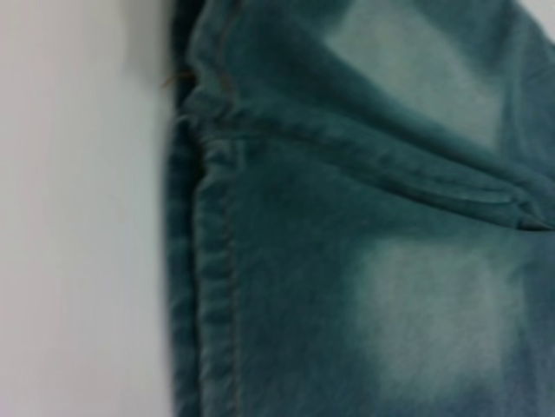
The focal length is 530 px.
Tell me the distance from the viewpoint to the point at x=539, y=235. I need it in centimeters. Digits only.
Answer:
34.5
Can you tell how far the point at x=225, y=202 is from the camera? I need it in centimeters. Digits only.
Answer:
20.6
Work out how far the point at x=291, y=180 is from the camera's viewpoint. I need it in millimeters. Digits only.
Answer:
225
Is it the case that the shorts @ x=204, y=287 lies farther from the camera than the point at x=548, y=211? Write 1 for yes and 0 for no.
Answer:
0
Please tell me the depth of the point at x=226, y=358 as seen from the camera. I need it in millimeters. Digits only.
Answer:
201
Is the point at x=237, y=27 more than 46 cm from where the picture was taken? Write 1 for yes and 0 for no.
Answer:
0
